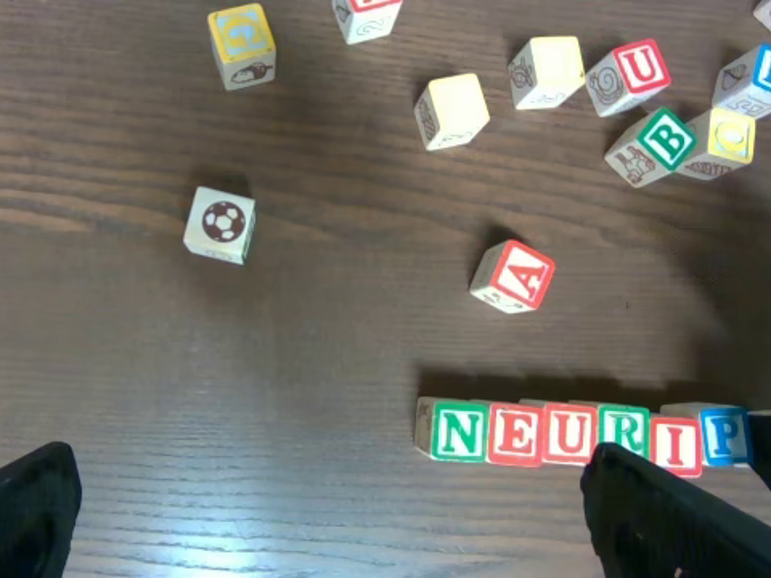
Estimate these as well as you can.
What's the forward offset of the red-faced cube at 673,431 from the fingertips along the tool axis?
5.7in
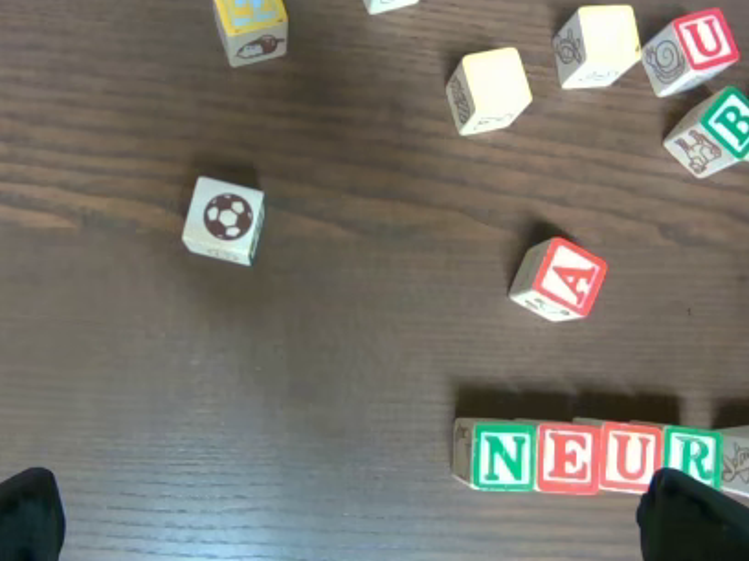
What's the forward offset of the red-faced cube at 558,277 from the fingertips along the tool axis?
7.2in
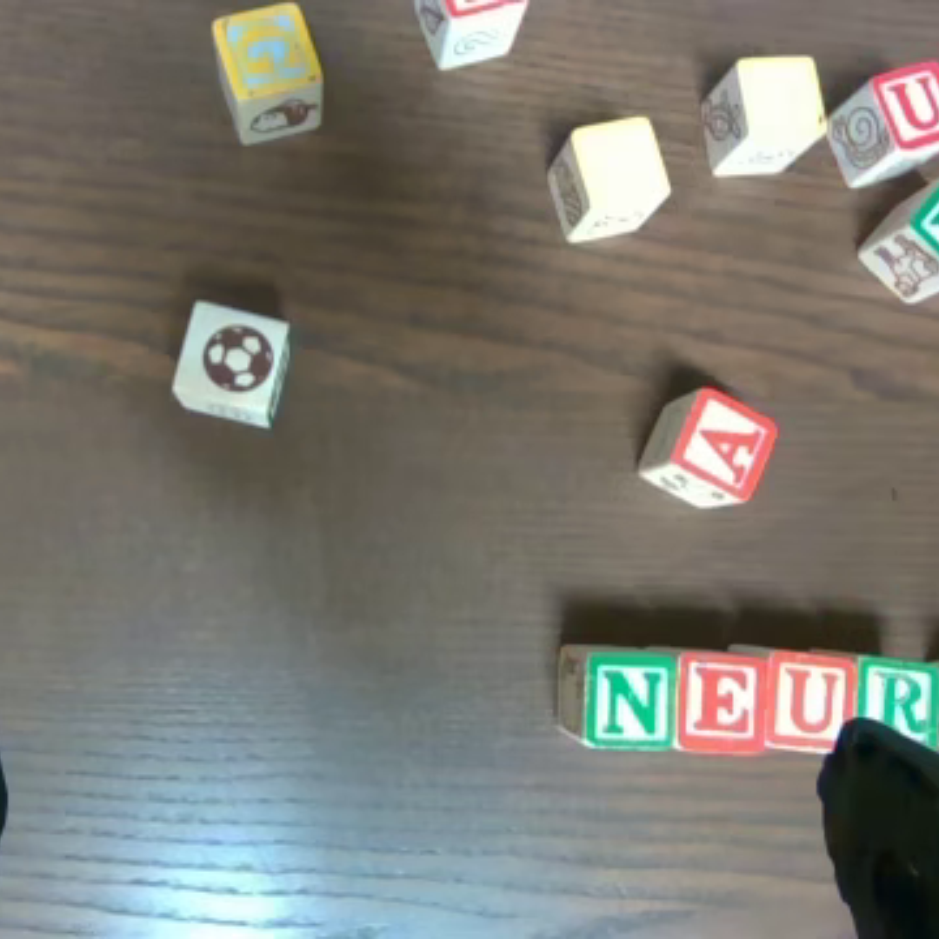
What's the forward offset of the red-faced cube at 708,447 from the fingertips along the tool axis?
7.2in
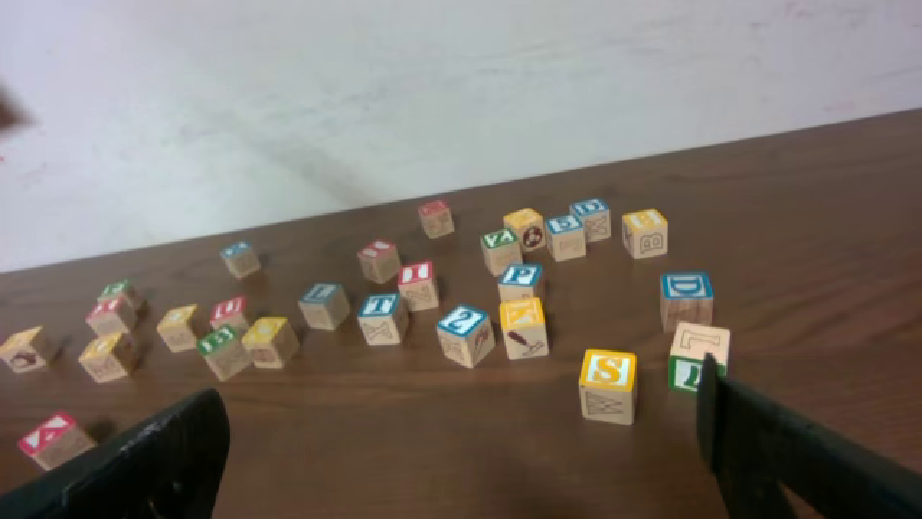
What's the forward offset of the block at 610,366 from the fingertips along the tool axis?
6.0in
